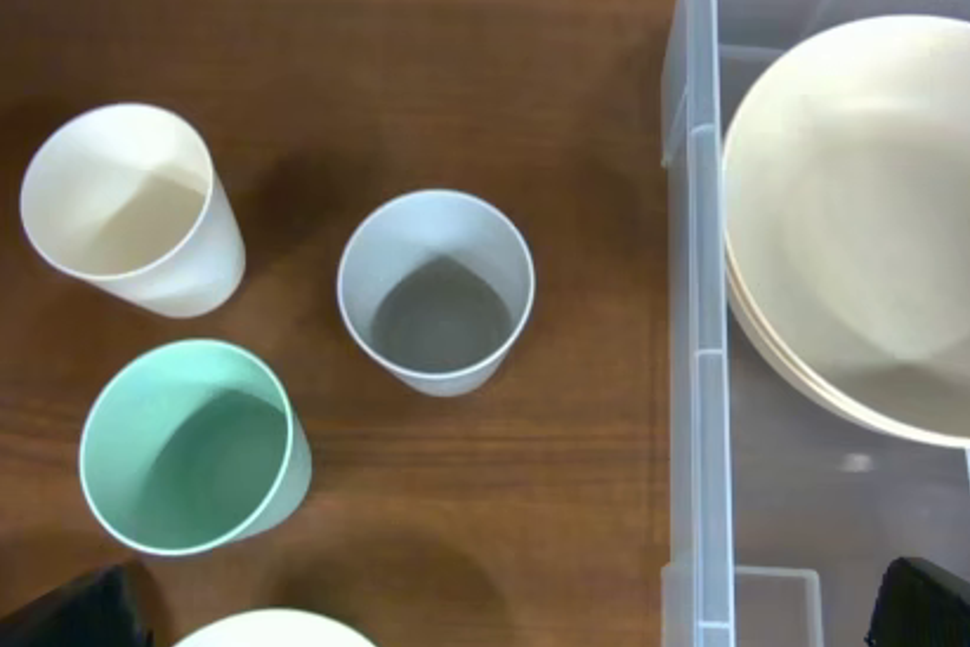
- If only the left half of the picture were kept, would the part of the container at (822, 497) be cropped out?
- Yes.
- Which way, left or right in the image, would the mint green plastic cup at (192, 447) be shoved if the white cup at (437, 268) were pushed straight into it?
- Left.
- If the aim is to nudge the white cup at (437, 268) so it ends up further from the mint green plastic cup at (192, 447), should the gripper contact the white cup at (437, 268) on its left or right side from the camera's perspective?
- Left.
